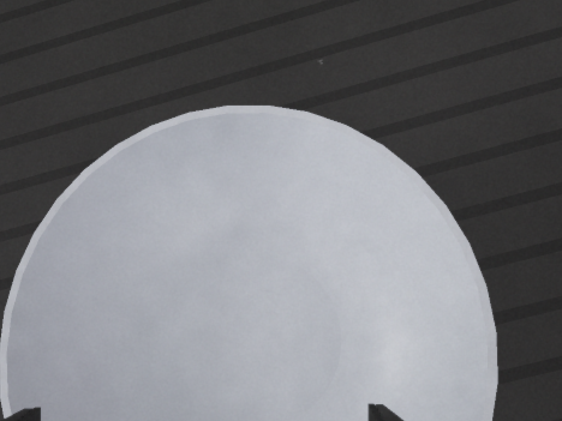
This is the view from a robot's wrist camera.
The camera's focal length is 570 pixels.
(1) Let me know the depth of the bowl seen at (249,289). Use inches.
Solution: The bowl seen at (249,289) sits about 9.7 in away.
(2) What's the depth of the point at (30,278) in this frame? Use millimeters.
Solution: 213 mm.
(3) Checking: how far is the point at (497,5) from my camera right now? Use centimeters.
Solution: 26.0 cm.
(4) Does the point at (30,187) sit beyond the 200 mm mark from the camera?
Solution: yes
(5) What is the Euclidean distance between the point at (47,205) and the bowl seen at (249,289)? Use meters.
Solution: I'd say 0.106 m.
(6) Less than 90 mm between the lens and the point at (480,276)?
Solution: no
